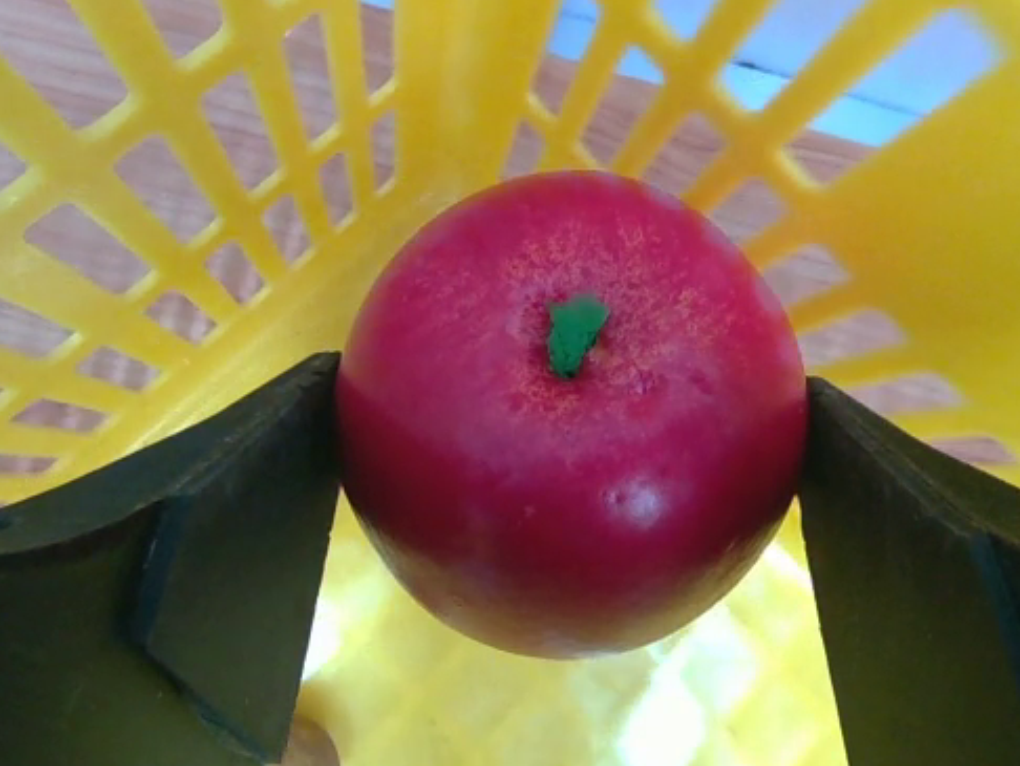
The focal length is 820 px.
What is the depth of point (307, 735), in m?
0.180
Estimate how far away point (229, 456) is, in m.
0.097
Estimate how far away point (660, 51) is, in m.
0.143
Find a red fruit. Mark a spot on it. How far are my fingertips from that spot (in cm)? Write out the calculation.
Where the fingertips would meet: pixel (571, 386), depth: about 14.9 cm
Red fruit: pixel (565, 517), depth: about 10.5 cm
Ahead = object depth - fingertip depth = 10.5 - 14.9 = -4.4 cm
Right of the fingertips: about 0.0 cm
Down from the fingertips: about 1.1 cm
Distance = sqrt(ahead^2 + right^2 + down^2) = sqrt((-4.4)^2 + 0.0^2 + 1.1^2) = 4.5 cm
